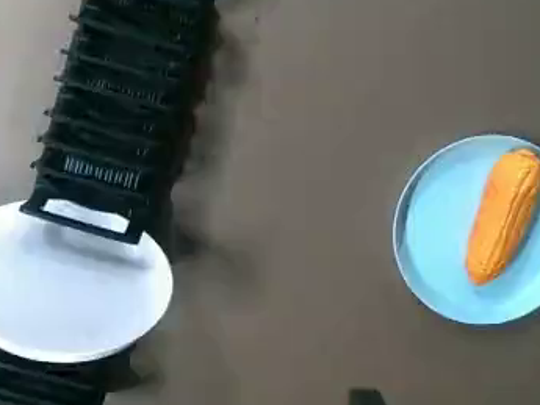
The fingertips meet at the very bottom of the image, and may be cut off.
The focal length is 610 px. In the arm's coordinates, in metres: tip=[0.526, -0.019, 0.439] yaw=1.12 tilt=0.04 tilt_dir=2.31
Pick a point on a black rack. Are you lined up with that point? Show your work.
Black rack: pixel (133, 78)
Where the gripper would land: (193, 203)
Gap right in the image ≈ -0.052 m
Gap up in the image ≈ 0.117 m
Image right, in the arm's axes = (cos(yaw), sin(yaw)) = (cos(1.12), sin(1.12)) = (0.436, 0.900)
Image up, in the arm's axes = (-sin(yaw), cos(yaw)) = (-0.900, 0.436)
Move = gap right × image right + gap up × image up = -0.052 × (0.436, 0.900) + 0.117 × (-0.900, 0.436) = (-0.128, 0.004) m
Target = tip + move = (0.526, -0.019) + (-0.128, 0.004) = (0.398, -0.015) m
Length of the move = √((-0.128)² + 0.004²) = 0.128 m
Lined up (within 0.02 m)? 0.128 ≥ 0.02, so no
